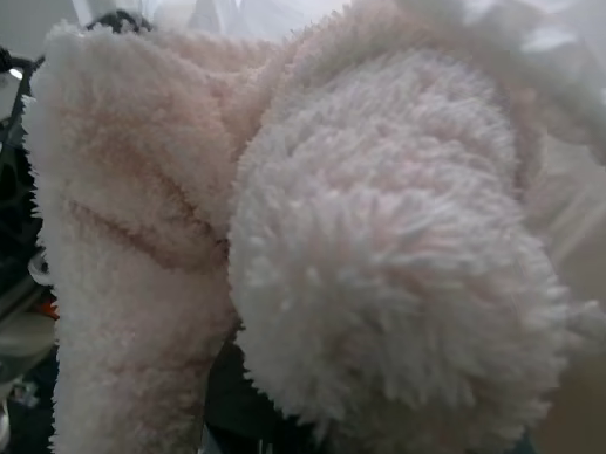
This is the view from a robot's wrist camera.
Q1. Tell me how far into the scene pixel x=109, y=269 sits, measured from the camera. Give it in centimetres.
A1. Maybe 7.8 cm.

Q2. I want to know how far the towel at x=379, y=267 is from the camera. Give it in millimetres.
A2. The camera is 53 mm from the towel at x=379, y=267.

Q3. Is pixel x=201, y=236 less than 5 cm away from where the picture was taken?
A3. no

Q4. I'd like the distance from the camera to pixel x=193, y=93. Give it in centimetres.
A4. 7.7 cm.

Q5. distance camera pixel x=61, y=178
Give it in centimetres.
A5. About 7.6 cm.

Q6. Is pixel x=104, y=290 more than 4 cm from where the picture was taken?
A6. yes

